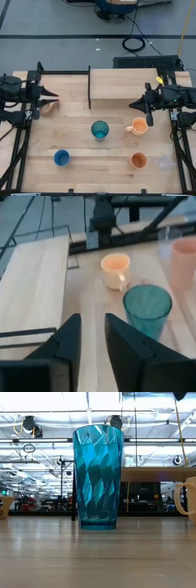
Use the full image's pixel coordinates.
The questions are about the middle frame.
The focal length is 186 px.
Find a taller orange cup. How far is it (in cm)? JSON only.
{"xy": [185, 262], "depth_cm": 48.0}
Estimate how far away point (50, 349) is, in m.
0.064
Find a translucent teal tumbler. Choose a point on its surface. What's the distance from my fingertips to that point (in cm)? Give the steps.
Where the fingertips would meet: at (93, 322), depth ≈ 11.0 cm
Translucent teal tumbler: at (148, 309), depth ≈ 41.7 cm
Ahead = object depth − fingertip depth = 41.7 − 11.0 = 30.7 cm
Right of the fingertips ≈ 15.1 cm
Down from the fingertips ≈ 2.3 cm
Straight-line distance = √(ahead² + right² + down²) = √(30.7² + 15.1² + 2.3²) = 34.3 cm
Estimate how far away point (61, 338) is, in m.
0.074
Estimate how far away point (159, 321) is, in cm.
33.2
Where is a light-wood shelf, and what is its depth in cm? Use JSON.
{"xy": [32, 289], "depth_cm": 47.6}
